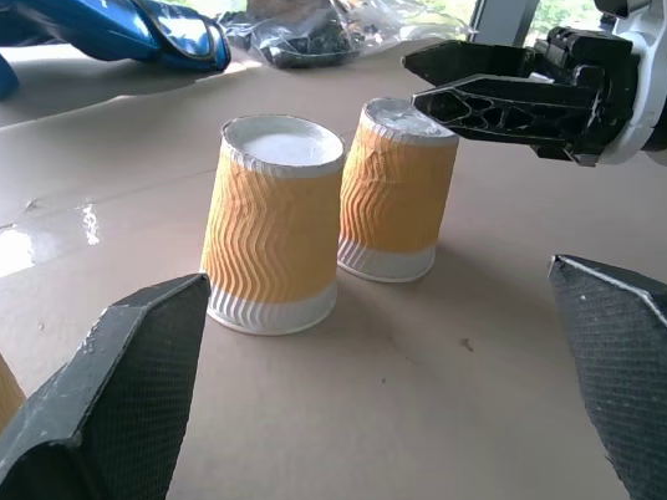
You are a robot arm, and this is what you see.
Between the surface at column 457, row 259 and the surface at column 304, row 66, how far is it? In metres, please. Format: JSON -> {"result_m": 0.352}
How much distance separates the camera from the surface at column 44, row 100? In metres, please. Format: JSON -> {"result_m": 0.401}
What distance separates the surface at column 316, row 306 from the camera? In metres, please. Format: JSON -> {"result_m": 0.244}
Can you see whether the surface at column 581, row 153 or the surface at column 76, row 193 is farther from the camera? Format: JSON -> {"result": "surface at column 76, row 193"}
How far into the scene is the surface at column 293, row 479, counting from the camera? In metres, please. Format: JSON -> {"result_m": 0.178}
So is the surface at column 457, row 259 further from the camera than 0.6 meters, would you say? Format: JSON -> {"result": false}
how far away is the surface at column 304, row 66 from the camera in this shot
In metres, please. Format: JSON -> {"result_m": 0.565}
